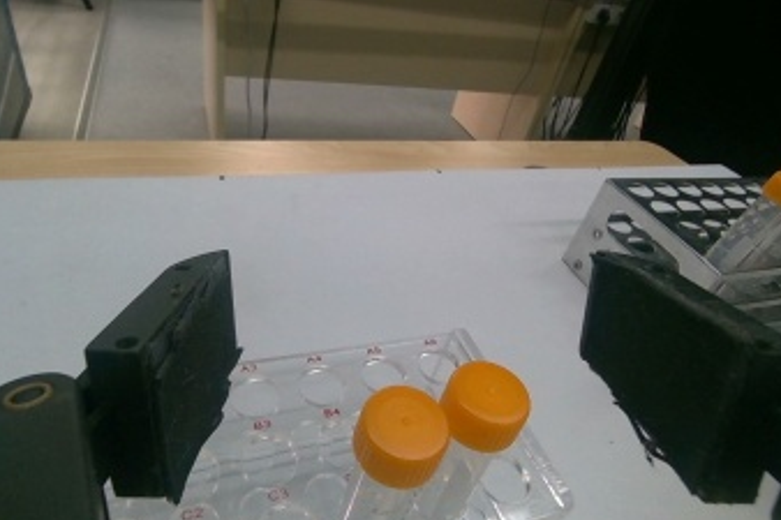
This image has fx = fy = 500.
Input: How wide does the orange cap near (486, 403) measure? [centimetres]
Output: 1.9 cm
